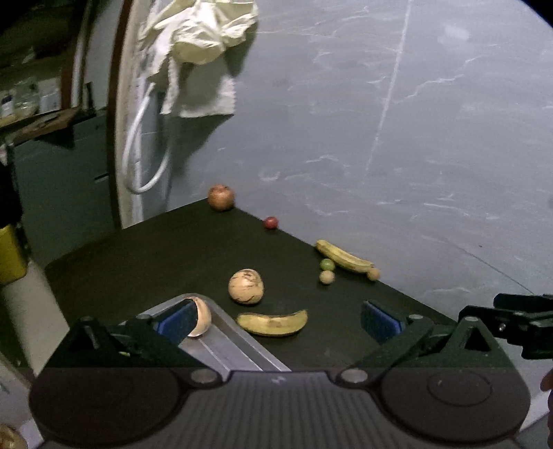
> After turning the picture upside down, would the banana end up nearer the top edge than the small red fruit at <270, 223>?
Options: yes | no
yes
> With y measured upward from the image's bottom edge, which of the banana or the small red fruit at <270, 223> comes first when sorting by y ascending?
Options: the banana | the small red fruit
the banana
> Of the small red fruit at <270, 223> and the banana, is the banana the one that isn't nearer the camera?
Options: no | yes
no
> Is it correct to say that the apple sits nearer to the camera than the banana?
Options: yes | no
no
